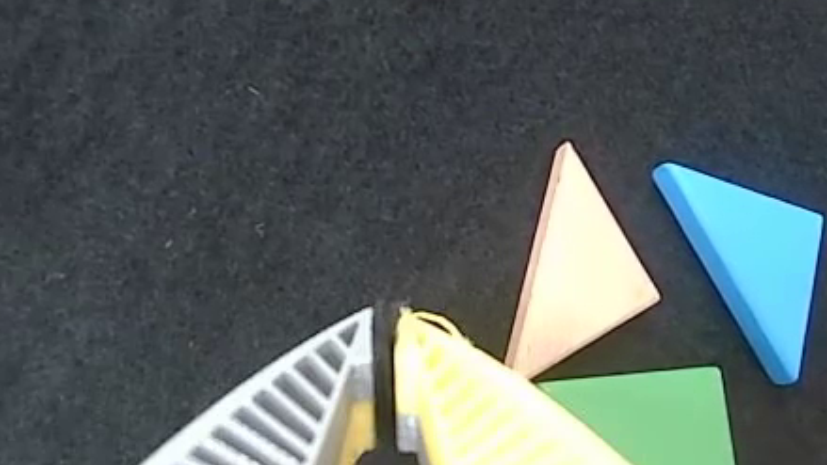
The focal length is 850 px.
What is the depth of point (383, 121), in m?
0.17
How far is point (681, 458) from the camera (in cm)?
15.2
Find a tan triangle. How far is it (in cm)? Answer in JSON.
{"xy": [588, 283], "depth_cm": 15.7}
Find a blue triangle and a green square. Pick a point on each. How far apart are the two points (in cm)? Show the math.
Blue triangle: pixel (756, 241), depth: about 16.5 cm
Green square: pixel (664, 418), depth: about 15.3 cm
Difference in the image plane: about 3.7 cm
Depth difference = 16.5 - 15.3 = 1.2 cm
Total distance = sqrt(difference in the image plane^2 + depth difference^2) = sqrt(3.7^2 + 1.2^2) = 3.9 cm
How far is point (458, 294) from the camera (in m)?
0.16
